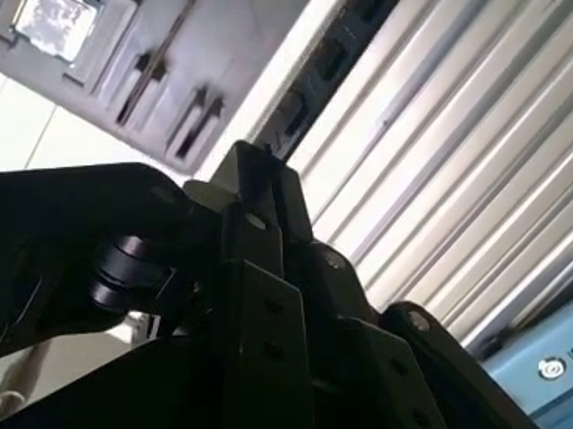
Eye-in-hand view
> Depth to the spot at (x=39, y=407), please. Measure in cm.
The camera is 6.7 cm from the spot at (x=39, y=407).
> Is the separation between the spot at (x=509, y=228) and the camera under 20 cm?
no
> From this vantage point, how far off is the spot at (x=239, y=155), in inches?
The spot at (x=239, y=155) sits about 5.9 in away.
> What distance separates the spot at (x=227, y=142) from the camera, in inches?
13.6 in from the camera.
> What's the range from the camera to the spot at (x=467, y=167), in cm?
The spot at (x=467, y=167) sits about 36.5 cm away.
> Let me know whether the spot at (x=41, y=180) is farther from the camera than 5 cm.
yes
